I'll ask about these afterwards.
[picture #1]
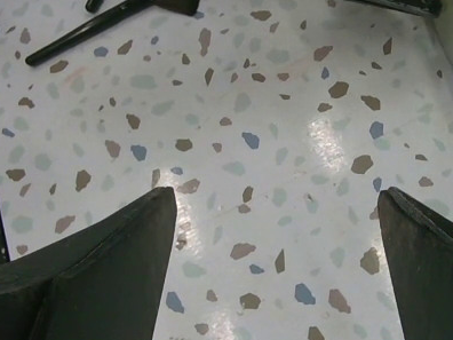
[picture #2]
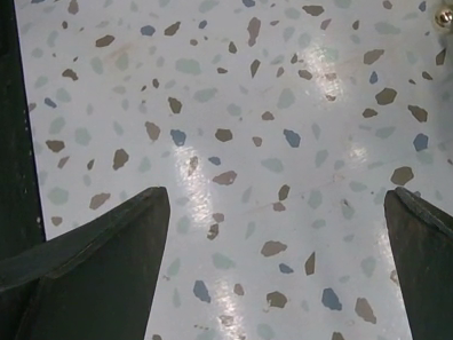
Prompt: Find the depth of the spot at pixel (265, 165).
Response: ~15.2 inches.

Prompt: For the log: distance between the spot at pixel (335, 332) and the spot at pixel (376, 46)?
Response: ~9.6 inches.

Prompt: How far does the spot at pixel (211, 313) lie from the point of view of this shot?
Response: ~14.4 inches.

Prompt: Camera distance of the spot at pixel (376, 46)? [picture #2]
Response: ~15.3 inches.

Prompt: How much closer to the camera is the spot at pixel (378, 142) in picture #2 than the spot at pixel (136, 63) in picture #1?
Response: 3.2 inches.

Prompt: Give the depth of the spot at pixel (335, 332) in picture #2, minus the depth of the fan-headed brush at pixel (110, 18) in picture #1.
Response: -4.8 inches.

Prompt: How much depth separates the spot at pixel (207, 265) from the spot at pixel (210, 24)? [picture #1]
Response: ~2.7 inches.

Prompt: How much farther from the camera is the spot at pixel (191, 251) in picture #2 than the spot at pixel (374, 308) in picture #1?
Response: 2.1 inches.

